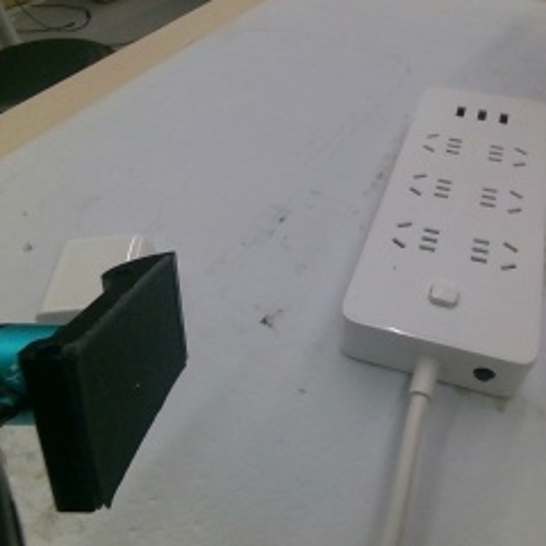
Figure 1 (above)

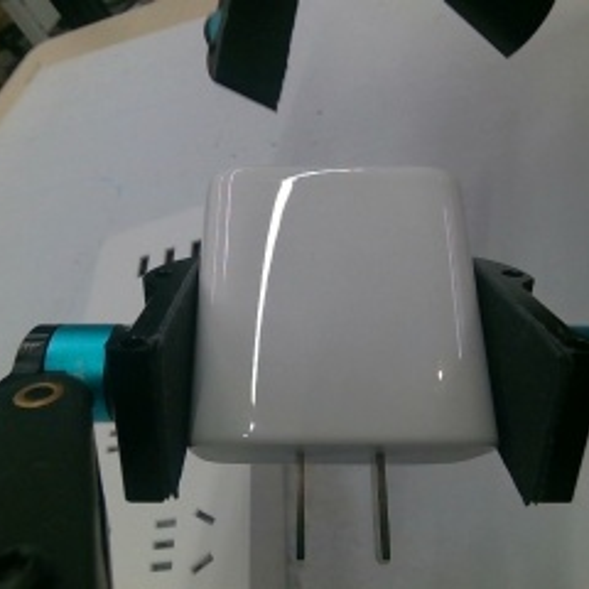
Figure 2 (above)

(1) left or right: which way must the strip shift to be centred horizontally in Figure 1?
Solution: left
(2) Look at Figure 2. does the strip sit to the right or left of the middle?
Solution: left
